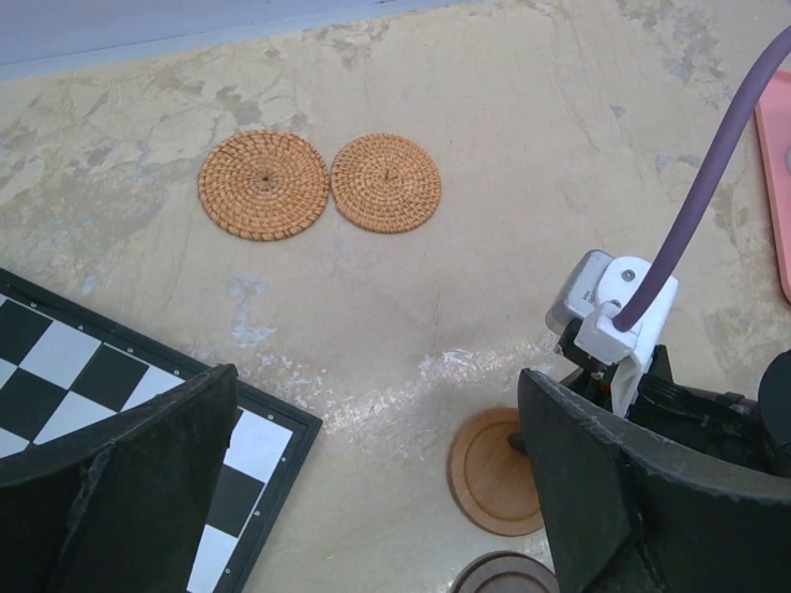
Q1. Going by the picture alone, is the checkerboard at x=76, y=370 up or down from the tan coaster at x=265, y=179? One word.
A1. down

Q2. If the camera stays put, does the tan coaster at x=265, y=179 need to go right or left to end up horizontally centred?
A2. right

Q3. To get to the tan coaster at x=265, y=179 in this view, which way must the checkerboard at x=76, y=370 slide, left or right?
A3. right

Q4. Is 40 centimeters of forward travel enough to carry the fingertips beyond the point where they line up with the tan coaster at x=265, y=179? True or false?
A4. true

